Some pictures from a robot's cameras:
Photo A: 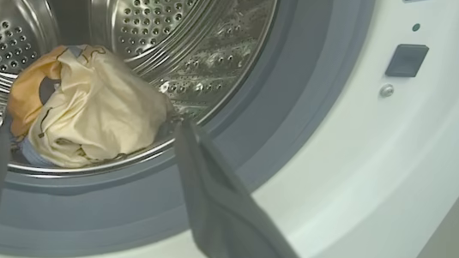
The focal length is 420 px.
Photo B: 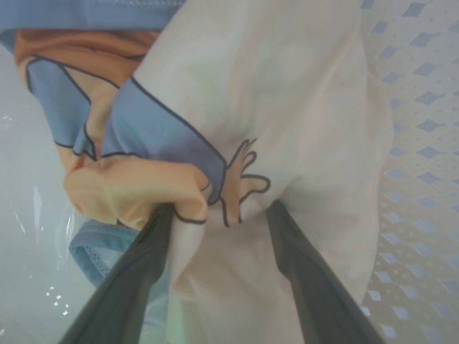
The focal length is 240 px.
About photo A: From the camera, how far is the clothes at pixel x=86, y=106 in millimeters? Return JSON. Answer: {"result_mm": 330}
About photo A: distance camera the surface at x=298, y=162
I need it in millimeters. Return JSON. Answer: {"result_mm": 319}
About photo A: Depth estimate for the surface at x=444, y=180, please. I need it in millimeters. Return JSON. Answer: {"result_mm": 356}
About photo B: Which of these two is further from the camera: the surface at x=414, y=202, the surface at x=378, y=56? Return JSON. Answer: {"result": "surface at x=414, y=202"}
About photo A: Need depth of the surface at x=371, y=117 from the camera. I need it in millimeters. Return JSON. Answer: {"result_mm": 316}
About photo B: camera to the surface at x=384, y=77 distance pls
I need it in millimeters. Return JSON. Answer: {"result_mm": 160}
